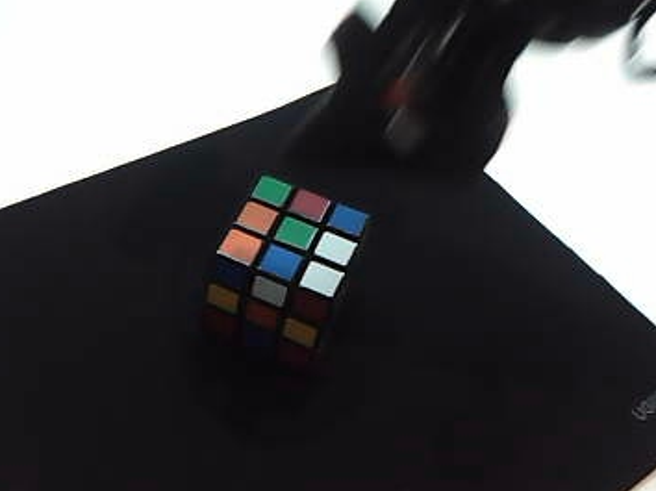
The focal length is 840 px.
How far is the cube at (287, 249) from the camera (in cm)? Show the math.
Physical size ≈ 8.7 cm
Edge pixels: (249, 360), (309, 189)
Apparent size = √((309 - 249)² + (360 - 189)²) = 181 px
Distance = focal length × physical size / apparent size = 840 × 8.7 / 181 = 40.4 cm
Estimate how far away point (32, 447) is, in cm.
35.3
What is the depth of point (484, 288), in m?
0.45
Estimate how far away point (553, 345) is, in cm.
43.1
